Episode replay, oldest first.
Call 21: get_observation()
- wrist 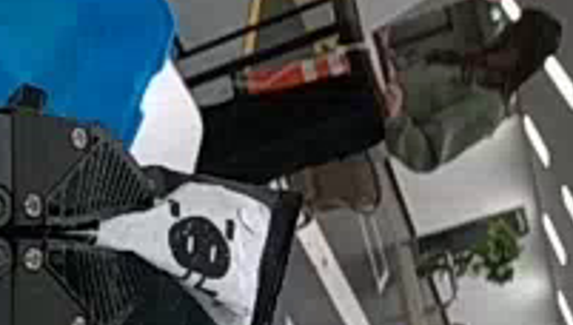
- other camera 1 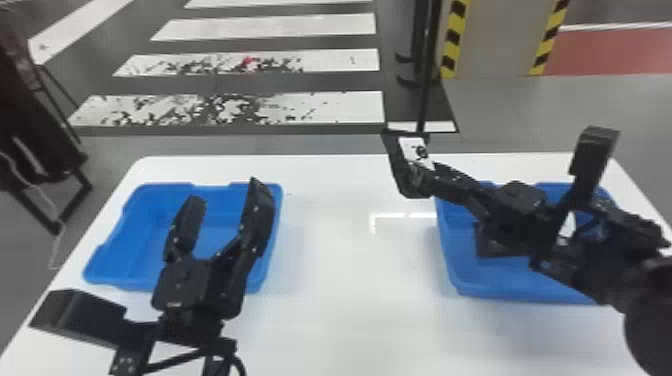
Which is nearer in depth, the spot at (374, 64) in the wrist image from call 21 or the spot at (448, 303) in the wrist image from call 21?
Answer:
The spot at (374, 64) in the wrist image from call 21 is nearer the lens.
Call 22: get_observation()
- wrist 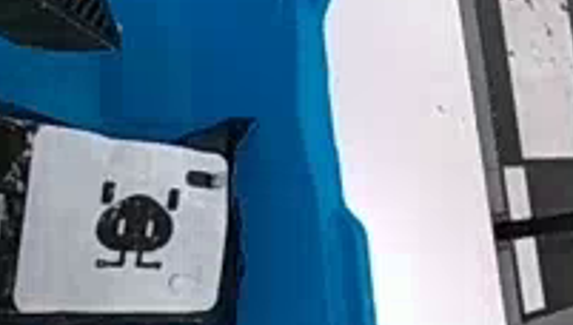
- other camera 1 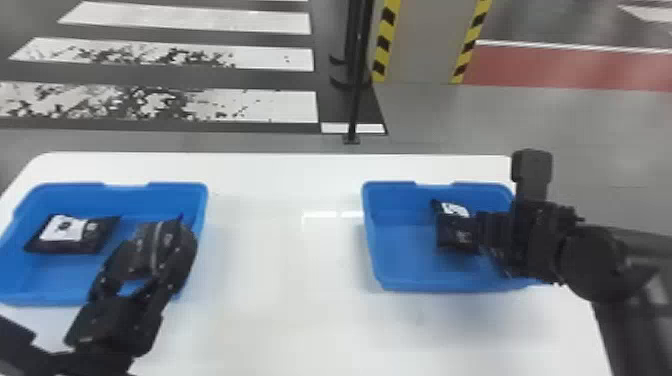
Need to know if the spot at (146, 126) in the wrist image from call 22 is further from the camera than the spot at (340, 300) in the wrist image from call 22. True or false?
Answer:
True.
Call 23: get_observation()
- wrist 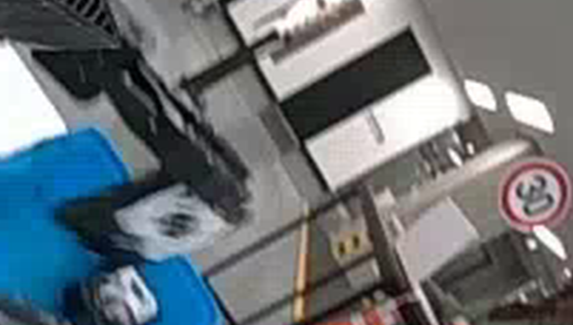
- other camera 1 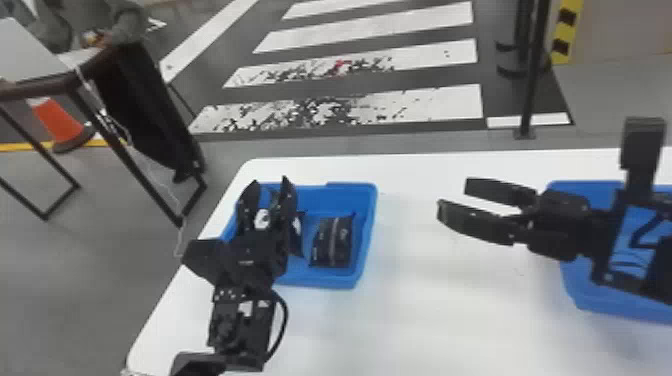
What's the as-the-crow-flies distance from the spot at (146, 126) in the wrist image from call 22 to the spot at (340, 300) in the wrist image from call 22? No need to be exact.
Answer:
Straight line: 0.1 metres.
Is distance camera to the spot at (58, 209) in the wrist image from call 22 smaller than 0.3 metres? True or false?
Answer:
True.
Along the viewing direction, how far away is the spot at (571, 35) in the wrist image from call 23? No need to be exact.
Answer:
About 4.2 metres from the camera.
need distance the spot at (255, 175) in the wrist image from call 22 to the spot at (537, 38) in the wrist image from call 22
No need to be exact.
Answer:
Around 1.8 metres.
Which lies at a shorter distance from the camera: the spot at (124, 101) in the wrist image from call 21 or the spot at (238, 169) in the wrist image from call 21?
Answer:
I'd say the spot at (124, 101) in the wrist image from call 21.
